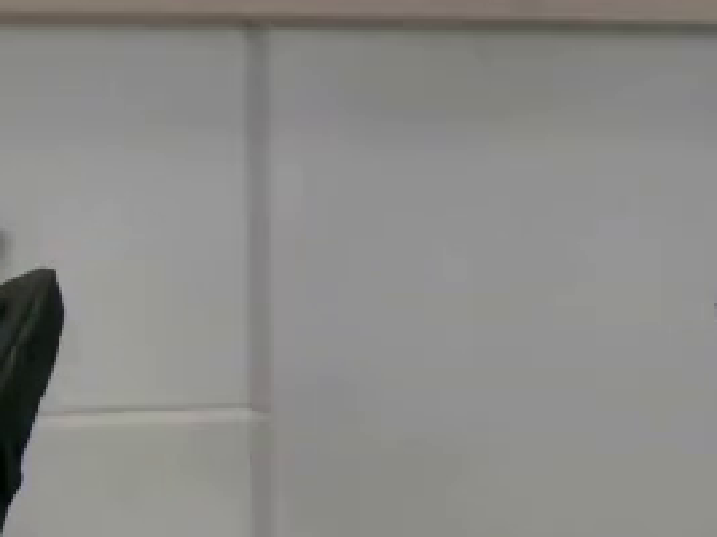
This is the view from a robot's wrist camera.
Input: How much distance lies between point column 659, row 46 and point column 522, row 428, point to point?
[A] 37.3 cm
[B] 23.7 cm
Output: [B]
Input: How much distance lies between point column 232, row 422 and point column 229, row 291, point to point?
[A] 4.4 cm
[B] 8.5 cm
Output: [B]
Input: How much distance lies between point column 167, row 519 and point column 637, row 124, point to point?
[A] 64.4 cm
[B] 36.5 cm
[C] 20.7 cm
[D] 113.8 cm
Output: [B]
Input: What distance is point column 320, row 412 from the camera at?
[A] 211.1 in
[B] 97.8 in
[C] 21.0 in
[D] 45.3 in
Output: [C]
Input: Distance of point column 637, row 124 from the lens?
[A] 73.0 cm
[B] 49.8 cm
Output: [B]
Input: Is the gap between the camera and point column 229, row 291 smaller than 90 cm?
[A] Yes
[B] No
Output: [A]
